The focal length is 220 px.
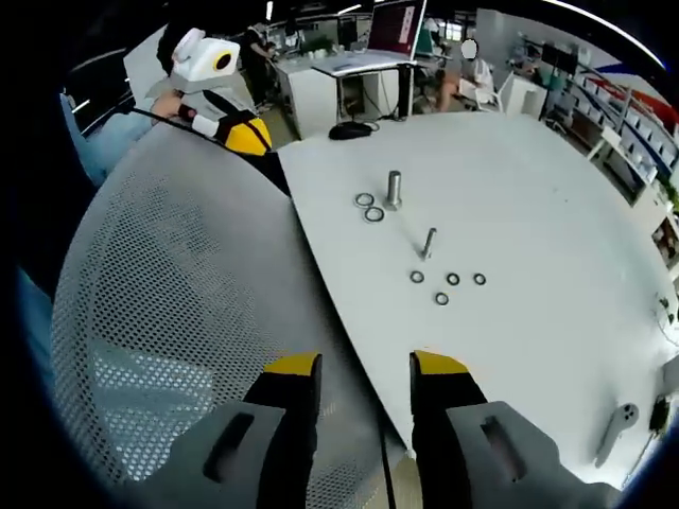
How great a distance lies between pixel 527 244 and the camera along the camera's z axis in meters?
0.307

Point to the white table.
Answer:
(552,191)

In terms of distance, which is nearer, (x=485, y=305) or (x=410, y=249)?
(x=485, y=305)

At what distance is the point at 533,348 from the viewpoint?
214 millimetres

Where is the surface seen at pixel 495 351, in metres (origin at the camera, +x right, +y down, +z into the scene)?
(0.179, 0.123, 0.223)

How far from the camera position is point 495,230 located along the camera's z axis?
328 mm

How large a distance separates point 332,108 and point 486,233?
2.131m

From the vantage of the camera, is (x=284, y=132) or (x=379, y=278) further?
(x=284, y=132)

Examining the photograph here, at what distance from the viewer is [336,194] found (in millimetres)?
398

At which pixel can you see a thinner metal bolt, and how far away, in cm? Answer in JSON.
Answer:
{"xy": [428, 244], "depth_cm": 28.1}

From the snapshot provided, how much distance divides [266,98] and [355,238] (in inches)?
179.27

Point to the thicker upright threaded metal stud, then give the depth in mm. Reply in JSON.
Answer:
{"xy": [394, 189], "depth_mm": 333}

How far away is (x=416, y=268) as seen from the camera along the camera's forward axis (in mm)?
301

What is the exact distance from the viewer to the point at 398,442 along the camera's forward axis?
0.185 m

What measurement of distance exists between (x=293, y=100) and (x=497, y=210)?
2094 mm

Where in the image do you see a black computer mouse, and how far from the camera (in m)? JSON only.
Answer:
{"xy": [349, 129], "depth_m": 0.499}

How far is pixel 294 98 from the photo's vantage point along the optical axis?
1.655 metres

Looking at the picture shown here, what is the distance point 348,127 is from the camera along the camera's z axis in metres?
0.499

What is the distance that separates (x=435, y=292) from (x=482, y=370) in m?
0.123

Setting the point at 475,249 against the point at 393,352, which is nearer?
the point at 393,352

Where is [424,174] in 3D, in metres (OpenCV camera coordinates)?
(0.142, -0.161, 0.417)
